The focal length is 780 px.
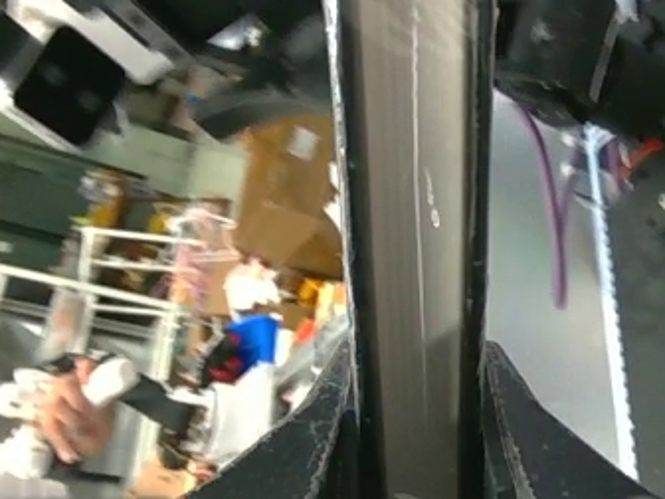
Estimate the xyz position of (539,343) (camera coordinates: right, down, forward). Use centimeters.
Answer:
(16.5, 7.5, 60.1)

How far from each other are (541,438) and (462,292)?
0.021 metres

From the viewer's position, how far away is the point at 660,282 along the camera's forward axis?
19.43 inches

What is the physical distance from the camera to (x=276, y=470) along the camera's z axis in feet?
0.281

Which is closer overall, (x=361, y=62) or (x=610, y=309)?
(x=361, y=62)

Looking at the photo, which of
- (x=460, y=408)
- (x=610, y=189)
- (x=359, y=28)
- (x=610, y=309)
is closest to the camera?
(x=359, y=28)

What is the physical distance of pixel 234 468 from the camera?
89 millimetres

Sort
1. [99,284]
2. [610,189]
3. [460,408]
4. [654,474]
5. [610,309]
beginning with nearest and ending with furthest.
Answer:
[460,408]
[654,474]
[610,309]
[610,189]
[99,284]

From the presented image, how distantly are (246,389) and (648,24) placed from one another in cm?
77.8

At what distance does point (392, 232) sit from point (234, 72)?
255 millimetres

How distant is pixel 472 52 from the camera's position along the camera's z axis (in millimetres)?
77

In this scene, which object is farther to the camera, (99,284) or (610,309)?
(99,284)

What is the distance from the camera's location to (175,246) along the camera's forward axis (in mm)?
3593

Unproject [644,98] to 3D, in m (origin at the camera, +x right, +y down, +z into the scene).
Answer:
(0.207, -0.101, 0.493)

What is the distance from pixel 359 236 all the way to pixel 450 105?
0.058ft

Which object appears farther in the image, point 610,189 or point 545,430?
point 610,189

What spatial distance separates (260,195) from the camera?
3.001 meters

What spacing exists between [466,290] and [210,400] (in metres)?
1.057

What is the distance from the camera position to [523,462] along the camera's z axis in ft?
0.277

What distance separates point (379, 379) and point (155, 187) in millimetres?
4535

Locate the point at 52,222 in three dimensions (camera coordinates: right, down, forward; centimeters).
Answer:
(-145.2, -14.1, 428.1)

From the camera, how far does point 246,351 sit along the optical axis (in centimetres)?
309.5

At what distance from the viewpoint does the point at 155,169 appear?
4.549m
